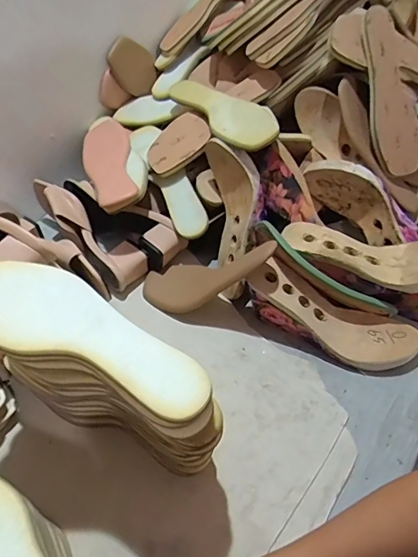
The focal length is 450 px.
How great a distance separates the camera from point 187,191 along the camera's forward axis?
2.322ft

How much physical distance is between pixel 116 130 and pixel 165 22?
0.275 metres

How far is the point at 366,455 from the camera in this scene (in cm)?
53.4

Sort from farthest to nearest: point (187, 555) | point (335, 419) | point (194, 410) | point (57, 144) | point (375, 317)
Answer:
point (57, 144)
point (375, 317)
point (335, 419)
point (187, 555)
point (194, 410)

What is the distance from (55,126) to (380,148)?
52.2 centimetres

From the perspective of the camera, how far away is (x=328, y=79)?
703 millimetres

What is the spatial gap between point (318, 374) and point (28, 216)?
0.535 meters

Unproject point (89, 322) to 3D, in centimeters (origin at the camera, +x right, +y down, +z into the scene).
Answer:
(-10.3, 3.8, 39.3)

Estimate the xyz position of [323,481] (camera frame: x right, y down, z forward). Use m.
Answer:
(0.132, 0.234, 0.520)

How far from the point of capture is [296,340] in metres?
0.638

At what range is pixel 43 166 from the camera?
0.776 m

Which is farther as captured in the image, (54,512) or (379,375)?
(379,375)

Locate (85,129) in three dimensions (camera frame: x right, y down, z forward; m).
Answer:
(-0.219, -0.265, 0.809)

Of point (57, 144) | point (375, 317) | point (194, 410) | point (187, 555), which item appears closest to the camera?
point (194, 410)

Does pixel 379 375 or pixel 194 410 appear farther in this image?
pixel 379 375

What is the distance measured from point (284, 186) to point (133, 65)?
14.88 inches

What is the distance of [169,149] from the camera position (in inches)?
28.26

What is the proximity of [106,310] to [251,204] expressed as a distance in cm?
32.1

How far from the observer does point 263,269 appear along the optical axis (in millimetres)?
612

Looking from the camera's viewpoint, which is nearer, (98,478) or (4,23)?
(98,478)

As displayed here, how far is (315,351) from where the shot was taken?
0.627 m

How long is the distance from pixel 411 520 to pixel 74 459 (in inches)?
14.80

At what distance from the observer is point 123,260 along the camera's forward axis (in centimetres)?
67.1
